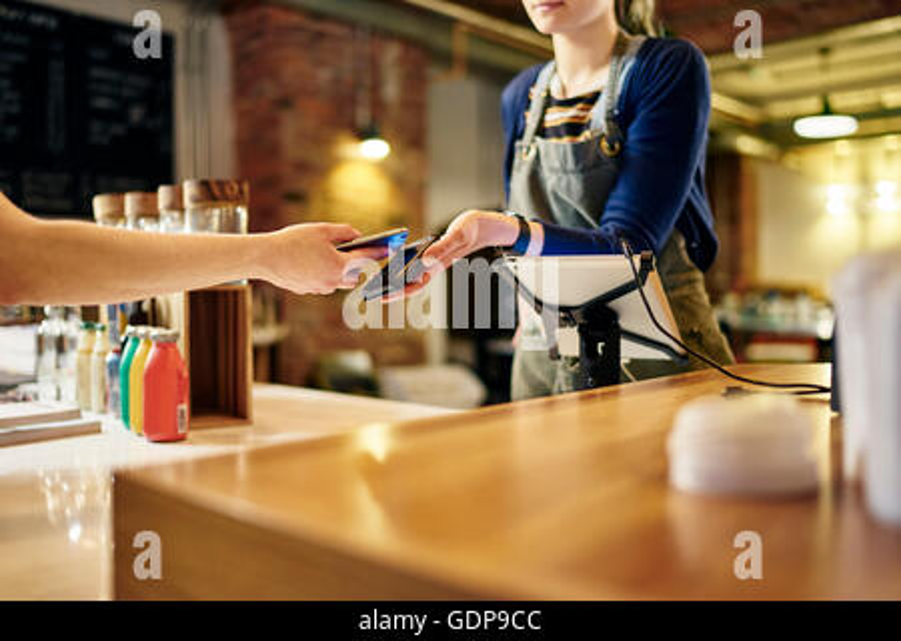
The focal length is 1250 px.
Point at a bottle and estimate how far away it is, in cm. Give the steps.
Pixel: (139, 383)
Opposite edges: (133, 431), (143, 327)
Size in the image = √((143 − 133)² + (431 − 327)²) = 104 px
Real size ≈ 15.3 cm
Depth = focal length × real size / size in the image = 1250 × 15.3 / 104 = 183.9 cm
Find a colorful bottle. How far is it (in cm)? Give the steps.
Pixel: (165, 389)
Opposite edges: (165, 329), (167, 439)
Size in the image = √((167 − 165)² + (439 − 329)²) = 110 px
Real size ≈ 15.7 cm
Depth = focal length × real size / size in the image = 1250 × 15.7 / 110 = 178.4 cm
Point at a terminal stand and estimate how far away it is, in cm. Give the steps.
Pixel: (593, 327)
Opposite edges: (499, 271), (685, 361)
Size in the image = √((685 − 499)² + (361 − 271)²) = 207 px
Real size ≈ 25.8 cm
Depth = focal length × real size / size in the image = 1250 × 25.8 / 207 = 155.8 cm
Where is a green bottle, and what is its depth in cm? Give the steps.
Pixel: (125, 371)
Opposite edges: (123, 423), (131, 325)
Size in the image = √((131 − 123)² + (423 − 325)²) = 98 px
Real size ≈ 14.6 cm
Depth = focal length × real size / size in the image = 1250 × 14.6 / 98 = 186.2 cm
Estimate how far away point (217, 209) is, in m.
1.95
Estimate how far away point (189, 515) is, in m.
1.07
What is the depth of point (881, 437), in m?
1.04
